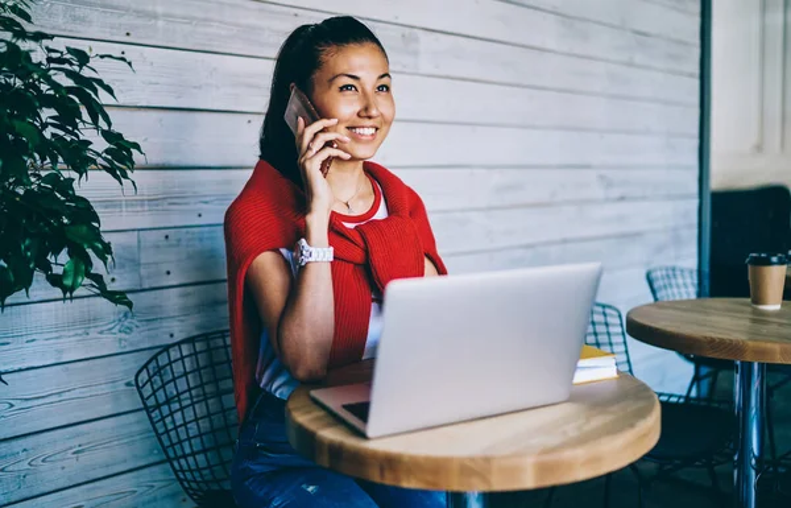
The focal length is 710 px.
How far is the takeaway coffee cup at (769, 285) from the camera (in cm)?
201.2
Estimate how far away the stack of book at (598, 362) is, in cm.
134.2
